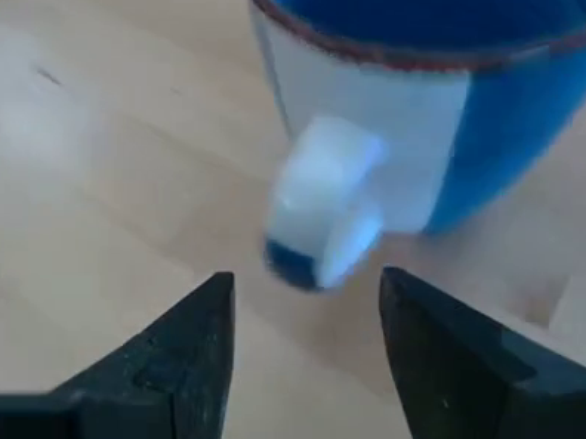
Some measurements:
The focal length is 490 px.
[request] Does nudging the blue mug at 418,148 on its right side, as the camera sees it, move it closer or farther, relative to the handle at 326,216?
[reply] Closer
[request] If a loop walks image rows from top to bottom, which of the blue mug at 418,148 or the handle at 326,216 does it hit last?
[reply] The handle
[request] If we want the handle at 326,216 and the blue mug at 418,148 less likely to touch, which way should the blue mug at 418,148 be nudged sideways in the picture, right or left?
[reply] Right
